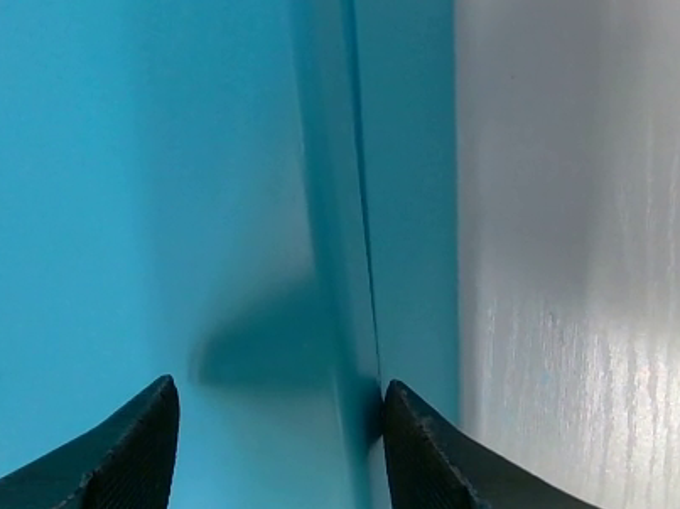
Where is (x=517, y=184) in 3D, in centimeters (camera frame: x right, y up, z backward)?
(4.5, 1.8, -17.5)

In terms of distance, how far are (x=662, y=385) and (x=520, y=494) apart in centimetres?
10.4

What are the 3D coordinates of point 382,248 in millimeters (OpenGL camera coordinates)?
(9, 1, -141)

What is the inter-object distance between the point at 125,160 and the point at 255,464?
0.073 metres

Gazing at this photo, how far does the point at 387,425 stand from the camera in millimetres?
132

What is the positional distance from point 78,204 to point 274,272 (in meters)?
0.053

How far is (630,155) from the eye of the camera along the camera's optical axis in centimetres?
16.0

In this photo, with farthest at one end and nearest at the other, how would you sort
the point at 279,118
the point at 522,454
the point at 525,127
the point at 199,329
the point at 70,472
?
the point at 522,454 → the point at 525,127 → the point at 199,329 → the point at 279,118 → the point at 70,472

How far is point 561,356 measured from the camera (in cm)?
18.1

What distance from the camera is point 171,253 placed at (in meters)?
0.138

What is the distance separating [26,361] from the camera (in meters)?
0.176

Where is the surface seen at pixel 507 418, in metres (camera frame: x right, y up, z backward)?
(0.049, -0.048, -0.193)

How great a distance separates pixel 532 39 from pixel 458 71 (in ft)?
0.063

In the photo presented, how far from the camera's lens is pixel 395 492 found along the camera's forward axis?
122mm

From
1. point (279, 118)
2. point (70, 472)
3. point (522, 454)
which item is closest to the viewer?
point (70, 472)

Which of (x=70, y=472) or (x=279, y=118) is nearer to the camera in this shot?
(x=70, y=472)

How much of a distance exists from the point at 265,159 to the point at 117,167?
0.037 m

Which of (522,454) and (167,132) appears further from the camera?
(522,454)

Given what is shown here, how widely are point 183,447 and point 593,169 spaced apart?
0.119m

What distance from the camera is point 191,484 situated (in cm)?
15.6

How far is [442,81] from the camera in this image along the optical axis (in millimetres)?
166

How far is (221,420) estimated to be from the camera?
14.7 cm

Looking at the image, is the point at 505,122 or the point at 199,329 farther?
the point at 505,122
